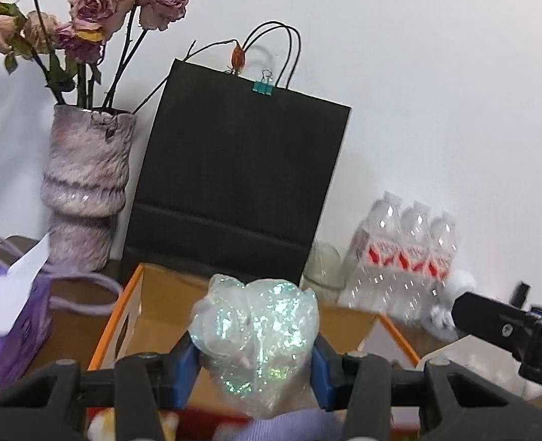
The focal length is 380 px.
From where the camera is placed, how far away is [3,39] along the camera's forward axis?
1.050 feet

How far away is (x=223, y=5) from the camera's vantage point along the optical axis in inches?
21.29

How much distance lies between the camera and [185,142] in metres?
0.487

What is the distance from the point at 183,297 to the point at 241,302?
34.7 cm

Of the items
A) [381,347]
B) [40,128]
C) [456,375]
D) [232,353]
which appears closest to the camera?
[456,375]

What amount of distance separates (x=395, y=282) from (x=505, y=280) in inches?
12.98

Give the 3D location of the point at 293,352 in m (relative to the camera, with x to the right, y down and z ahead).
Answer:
(0.008, 0.044, 0.122)

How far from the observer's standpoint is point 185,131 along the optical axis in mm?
485

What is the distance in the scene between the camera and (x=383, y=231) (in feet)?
2.027

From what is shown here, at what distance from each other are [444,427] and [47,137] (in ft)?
2.223

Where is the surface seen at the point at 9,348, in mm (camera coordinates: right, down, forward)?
(-219, 104, 248)

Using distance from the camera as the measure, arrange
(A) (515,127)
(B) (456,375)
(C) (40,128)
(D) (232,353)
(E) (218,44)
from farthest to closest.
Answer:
(A) (515,127), (C) (40,128), (E) (218,44), (D) (232,353), (B) (456,375)

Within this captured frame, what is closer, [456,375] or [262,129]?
[456,375]

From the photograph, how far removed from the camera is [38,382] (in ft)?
0.252

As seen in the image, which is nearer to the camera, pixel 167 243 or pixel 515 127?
pixel 167 243

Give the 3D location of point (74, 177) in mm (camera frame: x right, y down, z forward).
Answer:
(-263, -61, 457)

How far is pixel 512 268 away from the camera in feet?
2.391

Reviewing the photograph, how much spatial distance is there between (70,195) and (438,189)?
2.038ft

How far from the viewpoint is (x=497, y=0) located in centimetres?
57.5

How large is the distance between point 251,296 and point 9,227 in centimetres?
66.1

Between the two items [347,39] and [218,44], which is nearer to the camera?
[218,44]

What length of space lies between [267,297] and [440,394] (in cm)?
7.3

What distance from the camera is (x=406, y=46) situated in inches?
23.15
